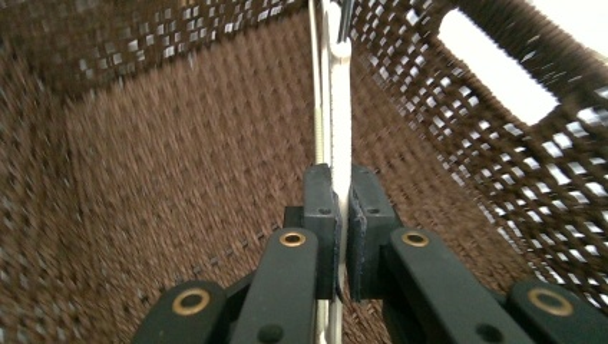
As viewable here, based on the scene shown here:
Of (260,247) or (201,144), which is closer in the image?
(260,247)

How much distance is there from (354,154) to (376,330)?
0.402ft

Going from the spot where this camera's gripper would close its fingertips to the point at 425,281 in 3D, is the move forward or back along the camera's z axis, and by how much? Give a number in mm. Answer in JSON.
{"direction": "back", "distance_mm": 57}

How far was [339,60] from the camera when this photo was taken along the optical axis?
77 mm

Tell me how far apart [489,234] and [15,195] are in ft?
0.934

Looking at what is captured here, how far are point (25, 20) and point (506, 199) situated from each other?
0.335 metres

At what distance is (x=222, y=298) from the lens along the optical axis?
0.182ft

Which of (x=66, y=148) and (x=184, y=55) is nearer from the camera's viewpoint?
(x=66, y=148)

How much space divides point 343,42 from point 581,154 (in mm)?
142

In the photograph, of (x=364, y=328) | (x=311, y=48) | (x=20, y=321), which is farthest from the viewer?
(x=311, y=48)

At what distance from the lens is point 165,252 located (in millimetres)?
211

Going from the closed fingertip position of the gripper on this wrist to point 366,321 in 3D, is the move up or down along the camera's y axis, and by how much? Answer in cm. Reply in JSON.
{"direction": "down", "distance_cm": 8.7}

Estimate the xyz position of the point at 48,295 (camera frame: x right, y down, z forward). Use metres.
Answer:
(-0.128, 0.062, 0.154)

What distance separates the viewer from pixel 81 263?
7.60 inches

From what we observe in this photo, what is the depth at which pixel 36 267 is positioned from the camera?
15.4 cm

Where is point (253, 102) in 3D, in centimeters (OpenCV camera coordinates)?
(-4.3, -5.8, 25.9)

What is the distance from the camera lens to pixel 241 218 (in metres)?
0.220

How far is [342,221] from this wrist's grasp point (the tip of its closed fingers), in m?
0.028

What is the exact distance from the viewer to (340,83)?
0.078m

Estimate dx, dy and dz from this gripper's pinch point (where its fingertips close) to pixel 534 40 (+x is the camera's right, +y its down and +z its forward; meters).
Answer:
(0.097, -0.068, 0.029)

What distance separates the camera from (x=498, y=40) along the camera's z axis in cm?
15.9

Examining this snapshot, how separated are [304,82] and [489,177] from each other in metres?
0.158

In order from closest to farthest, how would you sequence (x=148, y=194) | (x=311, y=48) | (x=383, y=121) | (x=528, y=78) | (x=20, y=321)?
1. (x=20, y=321)
2. (x=528, y=78)
3. (x=148, y=194)
4. (x=383, y=121)
5. (x=311, y=48)

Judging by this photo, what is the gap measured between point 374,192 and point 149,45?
0.821 ft

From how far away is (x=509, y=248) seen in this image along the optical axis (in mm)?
210

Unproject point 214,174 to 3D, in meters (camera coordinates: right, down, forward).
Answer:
(-0.068, 0.002, 0.234)

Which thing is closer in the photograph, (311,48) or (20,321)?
(20,321)
